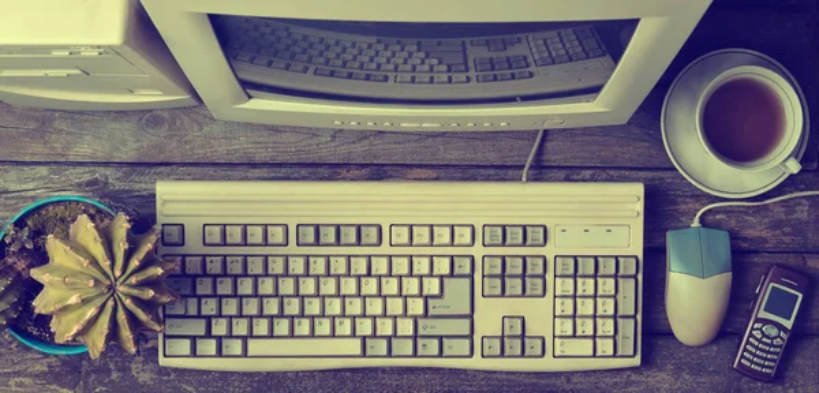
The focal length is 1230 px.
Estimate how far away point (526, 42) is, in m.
0.945
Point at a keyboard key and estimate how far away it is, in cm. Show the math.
Pixel: (303, 347)
Endpoints: (247, 347), (361, 347)
Span in the image = 361 - 247 = 114 px
Physical span: about 10.3 cm
Depth = focal length * physical span / span in the image = 1230 * 10.3 / 114 = 111.1 cm
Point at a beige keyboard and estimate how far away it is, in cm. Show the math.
Pixel: (403, 276)
Endpoints: (174, 276), (640, 276)
Span in the image = 640 - 174 = 466 px
Physical span: about 42.4 cm
Depth = focal length * physical span / span in the image = 1230 * 42.4 / 466 = 111.9 cm
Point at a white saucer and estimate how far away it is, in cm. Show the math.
Pixel: (688, 135)
Endpoints: (706, 55), (726, 197)
Span in the image = sqrt((726 - 706)^2 + (197 - 55)^2) = 143 px
Physical span: about 13.4 cm
Depth = focal length * physical span / span in the image = 1230 * 13.4 / 143 = 115.3 cm
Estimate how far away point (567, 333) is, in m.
1.124
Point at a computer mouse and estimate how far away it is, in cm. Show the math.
Pixel: (698, 283)
Endpoints: (694, 345), (700, 227)
Span in the image = sqrt((700 - 694)^2 + (345 - 227)^2) = 118 px
Physical span: about 11.0 cm
Depth = focal length * physical span / span in the image = 1230 * 11.0 / 118 = 114.7 cm
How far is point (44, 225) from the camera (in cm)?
111.9
